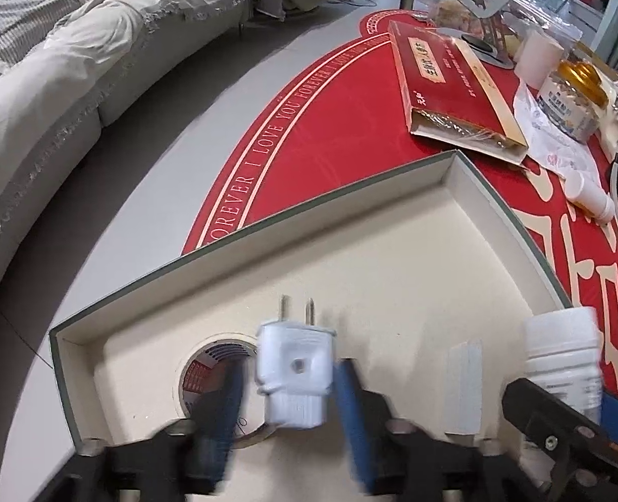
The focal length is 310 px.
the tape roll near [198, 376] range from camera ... 0.128 metres
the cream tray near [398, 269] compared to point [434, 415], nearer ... point [434, 415]
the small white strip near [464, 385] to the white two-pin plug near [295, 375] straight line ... 0.093 metres
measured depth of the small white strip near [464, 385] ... 0.134 metres
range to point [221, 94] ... 0.972 metres
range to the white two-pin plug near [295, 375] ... 0.105 metres
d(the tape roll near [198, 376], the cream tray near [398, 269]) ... 0.128 metres
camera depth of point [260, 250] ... 0.179 metres
